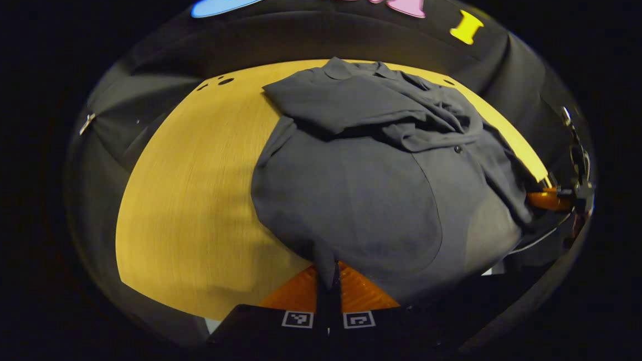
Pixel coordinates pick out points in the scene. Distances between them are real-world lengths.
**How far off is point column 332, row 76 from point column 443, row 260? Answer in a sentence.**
Measured point to point, point column 443, row 260 and point column 332, row 76 are 48.3 cm apart.

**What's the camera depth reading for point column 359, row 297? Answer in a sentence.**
The z-distance from the camera to point column 359, row 297 is 8.2 cm.

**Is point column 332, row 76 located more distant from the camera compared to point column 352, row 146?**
Yes.

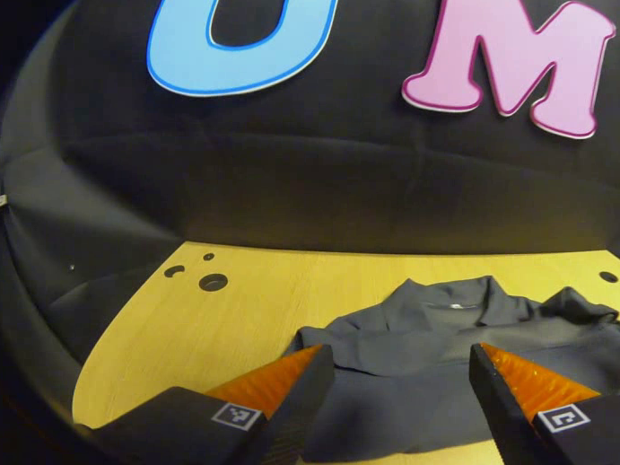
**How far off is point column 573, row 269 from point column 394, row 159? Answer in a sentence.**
Measured point to point, point column 394, row 159 and point column 573, row 269 are 48.9 cm apart.

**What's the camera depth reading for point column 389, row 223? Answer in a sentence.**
The z-distance from the camera to point column 389, row 223 is 49.5 cm.

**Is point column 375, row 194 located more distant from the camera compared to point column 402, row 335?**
Yes.

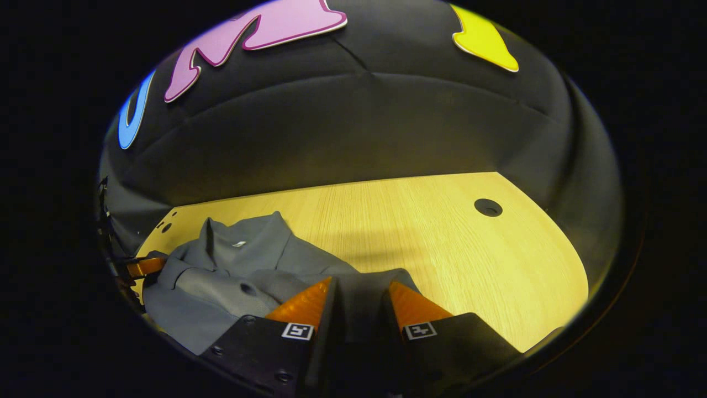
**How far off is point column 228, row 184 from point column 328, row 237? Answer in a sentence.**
Measured point to point, point column 328, row 237 and point column 228, row 184 are 30.0 cm apart.

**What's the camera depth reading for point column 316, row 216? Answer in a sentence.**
The z-distance from the camera to point column 316, row 216 is 28.6 cm.

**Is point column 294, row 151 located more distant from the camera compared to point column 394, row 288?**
Yes.

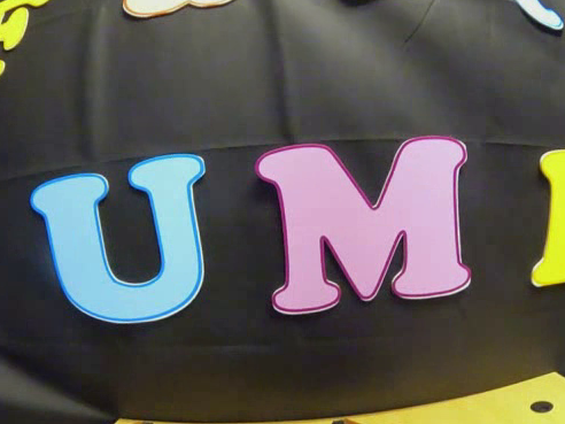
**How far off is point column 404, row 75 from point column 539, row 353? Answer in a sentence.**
Measured point to point, point column 539, row 353 and point column 404, row 75 are 71.5 cm apart.

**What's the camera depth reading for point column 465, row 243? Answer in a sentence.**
The z-distance from the camera to point column 465, row 243 is 59.5 cm.

